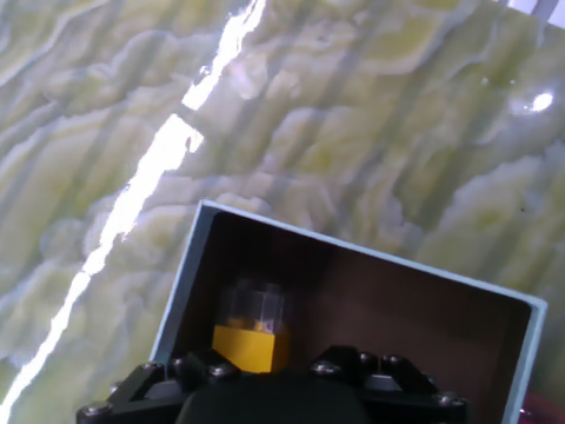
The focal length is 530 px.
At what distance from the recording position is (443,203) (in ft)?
0.909

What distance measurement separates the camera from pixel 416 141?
0.934 ft

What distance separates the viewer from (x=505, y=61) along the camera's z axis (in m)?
0.277

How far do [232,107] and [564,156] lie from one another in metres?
0.181

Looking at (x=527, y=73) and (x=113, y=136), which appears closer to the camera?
(x=527, y=73)

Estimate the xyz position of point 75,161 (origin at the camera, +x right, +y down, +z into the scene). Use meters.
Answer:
(-0.133, -0.032, 0.342)

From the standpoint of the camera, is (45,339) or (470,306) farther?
(45,339)

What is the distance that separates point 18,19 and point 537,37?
0.331 m

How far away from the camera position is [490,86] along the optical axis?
0.911 ft

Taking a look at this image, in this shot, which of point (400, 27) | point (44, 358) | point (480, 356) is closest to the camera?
point (480, 356)

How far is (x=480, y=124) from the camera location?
0.908 feet

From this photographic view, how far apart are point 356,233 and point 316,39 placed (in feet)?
0.378

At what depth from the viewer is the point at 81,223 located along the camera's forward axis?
1.102 ft

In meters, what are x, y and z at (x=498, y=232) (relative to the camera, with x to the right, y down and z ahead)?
(0.109, 0.010, 0.268)

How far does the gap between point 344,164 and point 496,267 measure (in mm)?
94

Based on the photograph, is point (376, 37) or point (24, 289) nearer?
point (376, 37)

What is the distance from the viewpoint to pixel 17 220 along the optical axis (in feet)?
1.146

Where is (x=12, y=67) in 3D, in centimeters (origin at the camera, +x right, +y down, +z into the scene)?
(-18.5, -9.9, 36.6)

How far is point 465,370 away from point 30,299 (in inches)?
10.32

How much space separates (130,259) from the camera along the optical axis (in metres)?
0.323

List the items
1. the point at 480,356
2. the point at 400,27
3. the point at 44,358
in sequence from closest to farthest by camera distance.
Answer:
1. the point at 480,356
2. the point at 400,27
3. the point at 44,358

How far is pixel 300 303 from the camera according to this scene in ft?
0.951

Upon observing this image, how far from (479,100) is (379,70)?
5.6cm
